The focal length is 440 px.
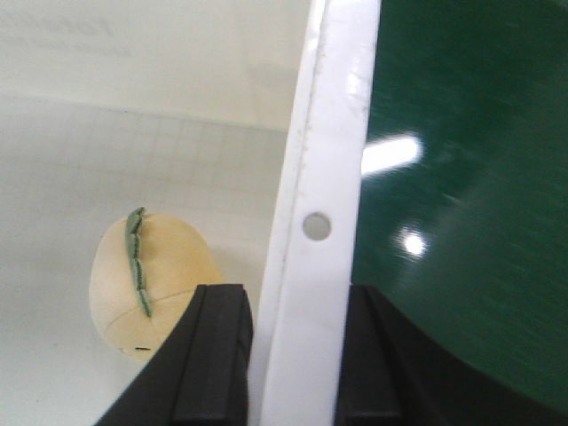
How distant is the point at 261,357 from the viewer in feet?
0.293

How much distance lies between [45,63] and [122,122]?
0.224 feet

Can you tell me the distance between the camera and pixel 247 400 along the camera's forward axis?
82mm

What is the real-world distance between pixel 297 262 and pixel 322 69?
47 millimetres

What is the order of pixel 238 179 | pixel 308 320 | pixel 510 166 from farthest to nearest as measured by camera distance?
1. pixel 510 166
2. pixel 238 179
3. pixel 308 320

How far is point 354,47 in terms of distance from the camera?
10.5 centimetres

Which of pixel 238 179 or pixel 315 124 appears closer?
pixel 315 124

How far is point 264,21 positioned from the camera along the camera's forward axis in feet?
0.748

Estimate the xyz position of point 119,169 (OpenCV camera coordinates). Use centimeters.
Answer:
(-12.9, -2.3, 34.6)

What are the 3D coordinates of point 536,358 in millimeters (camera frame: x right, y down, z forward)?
(203, 129, 356)

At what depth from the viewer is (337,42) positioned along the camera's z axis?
106mm

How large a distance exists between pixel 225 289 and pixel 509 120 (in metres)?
0.427

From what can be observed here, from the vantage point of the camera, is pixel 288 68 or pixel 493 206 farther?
pixel 493 206

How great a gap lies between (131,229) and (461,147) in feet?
1.072

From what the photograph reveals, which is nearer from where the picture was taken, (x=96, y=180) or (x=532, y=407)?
(x=532, y=407)

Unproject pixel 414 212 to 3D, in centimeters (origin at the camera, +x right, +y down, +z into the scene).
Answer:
(12.0, 1.3, 40.5)

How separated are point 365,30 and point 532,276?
354mm

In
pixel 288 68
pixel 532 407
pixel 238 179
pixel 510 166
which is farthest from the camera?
pixel 510 166

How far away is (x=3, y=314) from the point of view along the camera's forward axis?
0.309 metres

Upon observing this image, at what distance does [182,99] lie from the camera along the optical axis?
32.7 cm

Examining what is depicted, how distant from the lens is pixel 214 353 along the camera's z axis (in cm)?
8.2

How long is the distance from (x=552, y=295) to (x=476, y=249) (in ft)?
0.229

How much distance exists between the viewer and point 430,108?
446 millimetres
